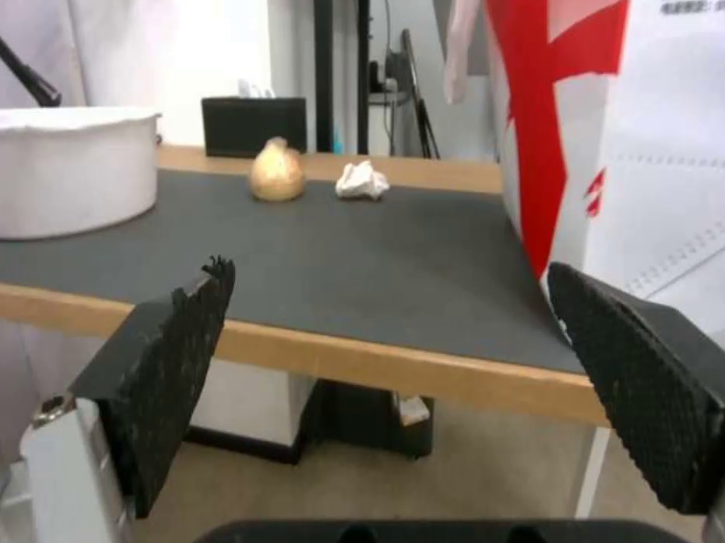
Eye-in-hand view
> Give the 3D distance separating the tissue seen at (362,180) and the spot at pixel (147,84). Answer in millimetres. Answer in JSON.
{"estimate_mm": 758}
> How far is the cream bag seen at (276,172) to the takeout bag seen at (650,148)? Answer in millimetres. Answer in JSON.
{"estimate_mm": 435}
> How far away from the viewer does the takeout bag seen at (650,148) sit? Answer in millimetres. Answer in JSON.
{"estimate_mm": 212}
